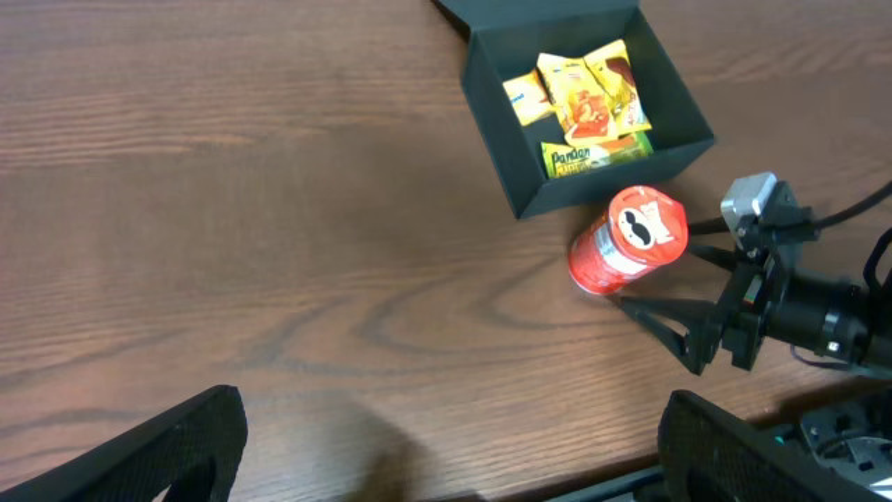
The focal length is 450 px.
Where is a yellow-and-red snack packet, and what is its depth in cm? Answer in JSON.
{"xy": [580, 99], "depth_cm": 49.2}
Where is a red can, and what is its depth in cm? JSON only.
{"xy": [633, 241], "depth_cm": 36.9}
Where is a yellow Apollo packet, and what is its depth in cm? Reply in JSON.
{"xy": [608, 64], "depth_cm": 50.9}
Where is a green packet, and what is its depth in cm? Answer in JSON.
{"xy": [559, 159], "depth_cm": 47.6}
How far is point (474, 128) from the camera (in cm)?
50.3
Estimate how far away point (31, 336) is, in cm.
37.5
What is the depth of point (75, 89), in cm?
45.6
